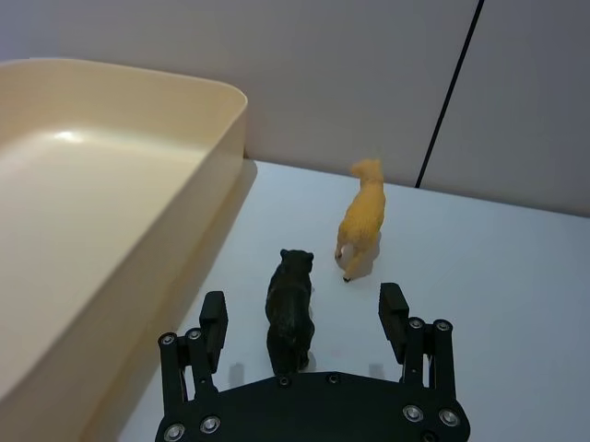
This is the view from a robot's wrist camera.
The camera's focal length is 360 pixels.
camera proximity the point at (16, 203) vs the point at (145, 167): The point at (16, 203)
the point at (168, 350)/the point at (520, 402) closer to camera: The point at (168, 350)
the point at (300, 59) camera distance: 14 inches
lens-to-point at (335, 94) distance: 14 inches
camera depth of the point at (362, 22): 13 inches
